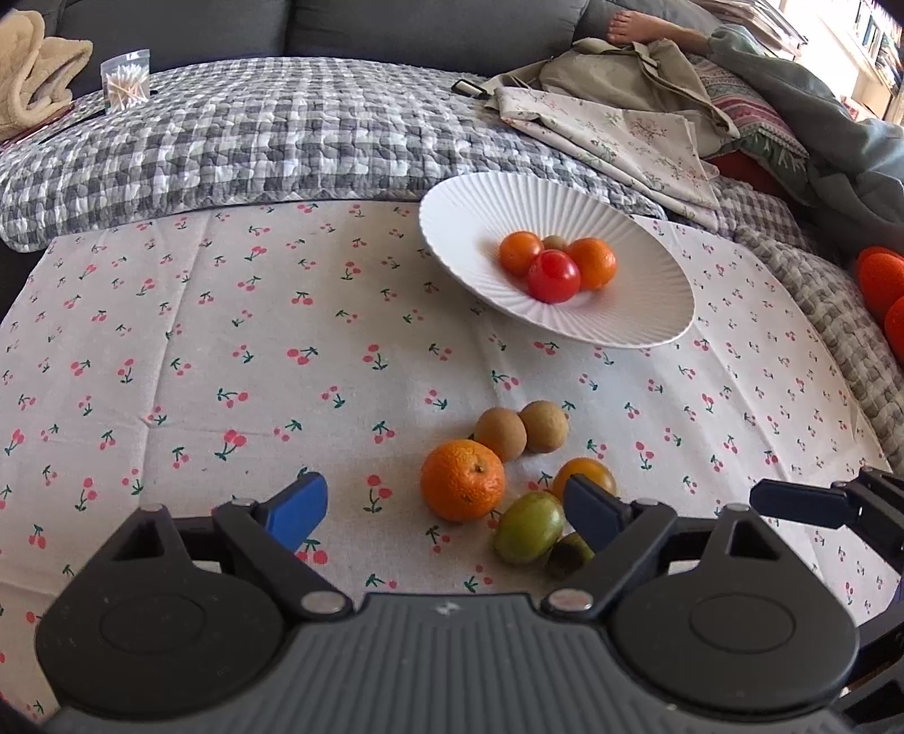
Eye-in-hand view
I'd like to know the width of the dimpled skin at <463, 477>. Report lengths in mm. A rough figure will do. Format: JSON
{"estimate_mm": 37}
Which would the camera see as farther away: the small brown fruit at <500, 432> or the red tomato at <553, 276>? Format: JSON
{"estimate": "red tomato"}
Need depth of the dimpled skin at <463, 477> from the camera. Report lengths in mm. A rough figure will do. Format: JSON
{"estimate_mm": 172}
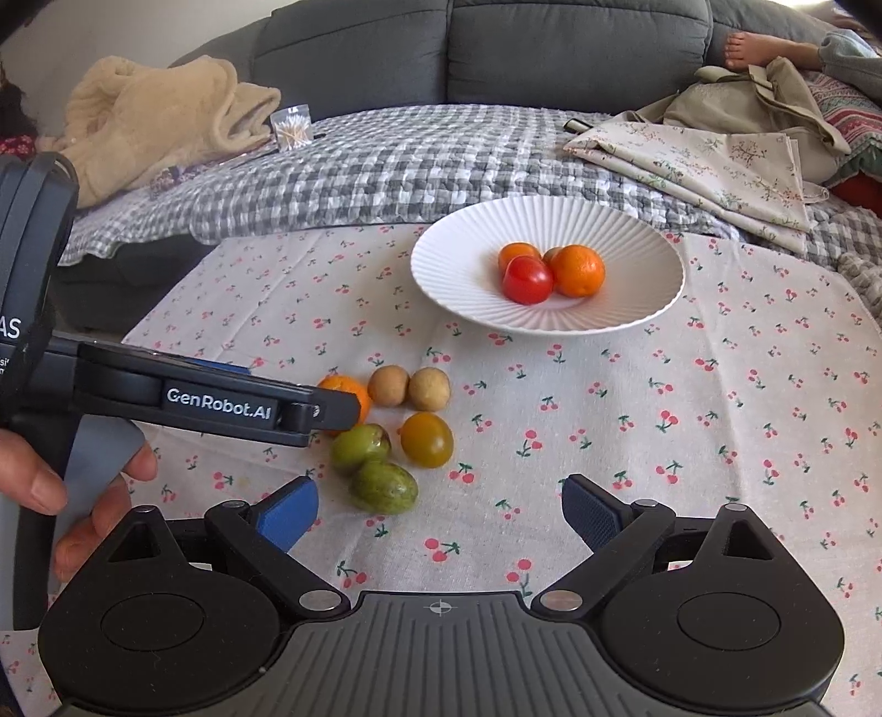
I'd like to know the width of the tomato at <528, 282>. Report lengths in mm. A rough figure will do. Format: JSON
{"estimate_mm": 38}
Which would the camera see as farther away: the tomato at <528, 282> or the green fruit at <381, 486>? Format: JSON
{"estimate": "tomato"}
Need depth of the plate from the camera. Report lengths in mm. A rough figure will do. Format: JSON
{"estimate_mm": 328}
